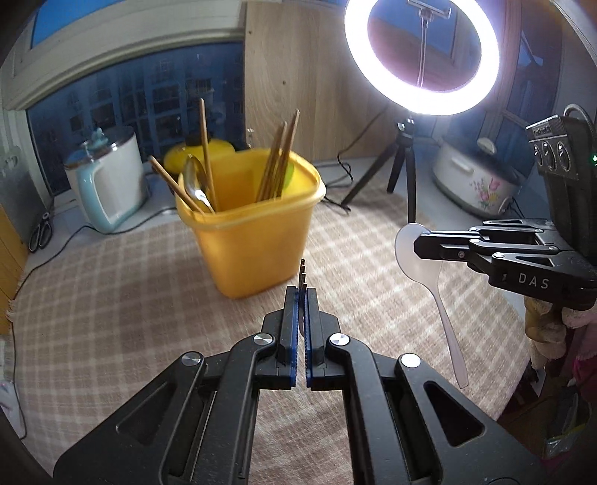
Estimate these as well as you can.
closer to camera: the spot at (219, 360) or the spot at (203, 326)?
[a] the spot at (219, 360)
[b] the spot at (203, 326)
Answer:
a
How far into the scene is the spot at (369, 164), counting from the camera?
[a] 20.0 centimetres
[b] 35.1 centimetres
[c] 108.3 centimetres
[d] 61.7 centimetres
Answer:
d
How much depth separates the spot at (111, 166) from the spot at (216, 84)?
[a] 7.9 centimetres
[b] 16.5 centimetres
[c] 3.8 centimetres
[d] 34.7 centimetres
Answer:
b
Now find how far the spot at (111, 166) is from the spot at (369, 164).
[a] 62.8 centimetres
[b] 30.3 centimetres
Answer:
a
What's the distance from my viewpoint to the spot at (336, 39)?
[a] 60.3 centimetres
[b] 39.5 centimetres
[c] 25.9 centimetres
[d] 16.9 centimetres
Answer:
b
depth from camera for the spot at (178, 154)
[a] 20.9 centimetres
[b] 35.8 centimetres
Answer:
b
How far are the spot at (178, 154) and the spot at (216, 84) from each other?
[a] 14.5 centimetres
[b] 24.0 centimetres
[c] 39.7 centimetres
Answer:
b
